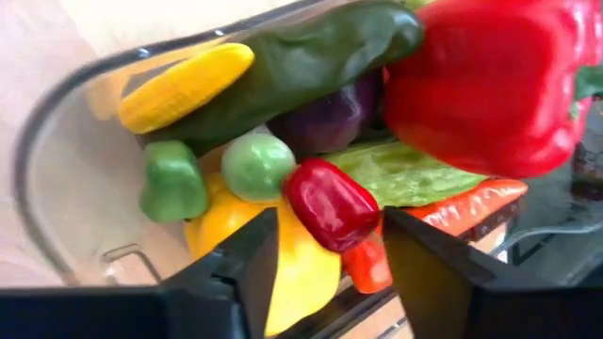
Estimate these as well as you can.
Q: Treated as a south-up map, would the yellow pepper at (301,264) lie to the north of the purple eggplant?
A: yes
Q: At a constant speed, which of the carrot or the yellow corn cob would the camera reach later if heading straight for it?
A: the carrot
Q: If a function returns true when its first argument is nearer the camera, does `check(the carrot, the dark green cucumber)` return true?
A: no
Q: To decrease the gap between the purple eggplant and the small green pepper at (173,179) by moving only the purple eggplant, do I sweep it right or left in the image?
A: left
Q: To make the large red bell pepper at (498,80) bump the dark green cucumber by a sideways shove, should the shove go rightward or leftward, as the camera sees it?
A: leftward
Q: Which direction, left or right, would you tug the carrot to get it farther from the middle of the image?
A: right
